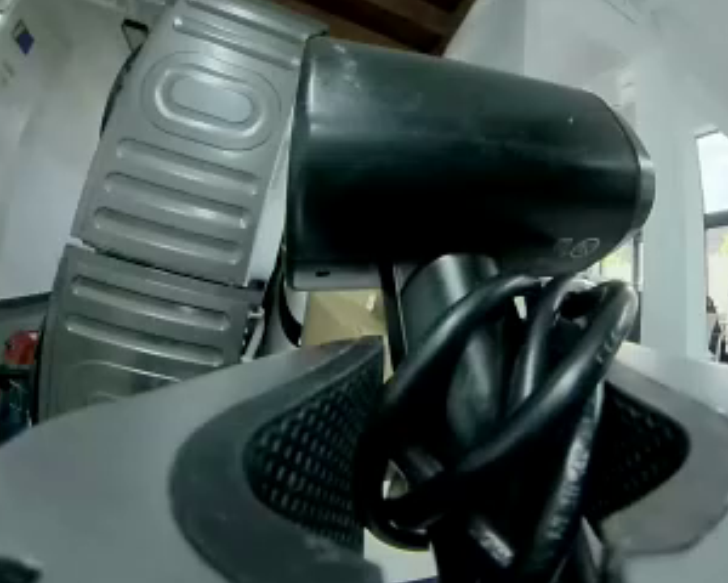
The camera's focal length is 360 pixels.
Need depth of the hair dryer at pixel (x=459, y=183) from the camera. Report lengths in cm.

9.7cm

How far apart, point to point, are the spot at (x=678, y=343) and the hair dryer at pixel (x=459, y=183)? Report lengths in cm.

179.2cm

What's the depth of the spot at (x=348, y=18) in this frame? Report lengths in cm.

160.2cm

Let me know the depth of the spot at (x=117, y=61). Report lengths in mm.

2290mm

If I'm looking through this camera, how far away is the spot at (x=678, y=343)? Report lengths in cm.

129.2cm

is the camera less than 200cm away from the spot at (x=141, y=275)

Yes

